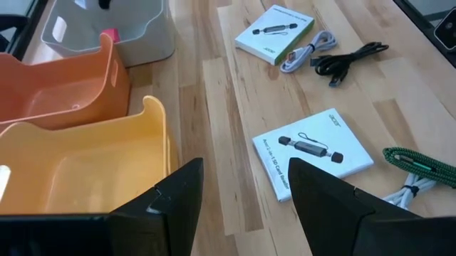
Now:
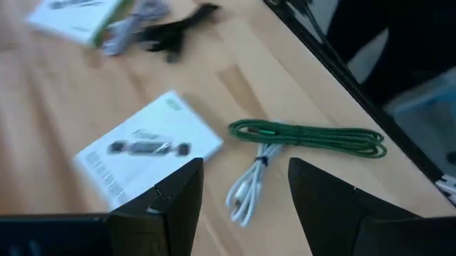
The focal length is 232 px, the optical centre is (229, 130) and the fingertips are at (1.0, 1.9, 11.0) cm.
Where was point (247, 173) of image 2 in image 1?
[393, 196]
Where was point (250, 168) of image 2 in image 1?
[397, 193]
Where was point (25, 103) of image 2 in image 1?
[224, 94]
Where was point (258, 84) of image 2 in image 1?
[415, 121]
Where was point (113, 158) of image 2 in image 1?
[279, 148]
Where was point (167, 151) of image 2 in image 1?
[324, 155]
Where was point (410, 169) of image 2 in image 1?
out of view
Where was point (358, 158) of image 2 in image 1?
out of view
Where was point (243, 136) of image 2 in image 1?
[396, 162]
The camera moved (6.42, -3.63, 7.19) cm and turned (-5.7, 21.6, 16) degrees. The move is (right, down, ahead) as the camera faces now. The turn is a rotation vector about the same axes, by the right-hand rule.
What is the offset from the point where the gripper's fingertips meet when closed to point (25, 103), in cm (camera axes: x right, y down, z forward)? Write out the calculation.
Same point in image 1: (224, 94)
Lens distortion: small
With the camera's turn undone = (224, 94) rotated by (5.7, -21.6, -16) degrees = (116, 82)
Parallax in x = 116 − 25 = 91 px
Pixels from centre = 116 − 229 = -113 px
Depth = (focal length × move right − pixels from centre × move ahead) / parallax = (232 × 6.42 − (-113) × 7.19) / 91 = (1489.44 − (-812.47)) / 91 = 2301.91 / 91 = 25.3 cm
Right of the camera ≈ -22.7 cm
Down from the camera ≈ -2.9 cm
Offset = (right, down, depth) − fingertips = (-22.7, -2.9, 25.3) − (1.0, 1.9, 11.0) = (-23.7, -4.8, 14.3) cm
Would closing now pinch that exact spot? no
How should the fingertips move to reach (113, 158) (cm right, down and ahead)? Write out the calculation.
Same point in image 1: (279, 148)
Lens distortion: small
With the camera's turn undone = (279, 148) rotated by (5.7, -21.6, -16) degrees = (191, 123)
Parallax in x = 191 − 113 = 78 px
Pixels from centre = 191 − 229 = -38 px
Depth = (focal length × move right − pixels from centre × move ahead) / parallax = (232 × 6.42 − (-38) × 7.19) / 78 = (1489.44 − (-273.22)) / 78 = 1762.66 / 78 = 22.6 cm
Right of the camera ≈ -11.4 cm
Down from the camera ≈ 2.9 cm
Offset = (right, down, depth) − fingertips = (-11.4, 2.9, 22.6) − (1.0, 1.9, 11.0) = (-12.4, 1.0, 11.6) cm
Would closing now pinch that exact spot? no
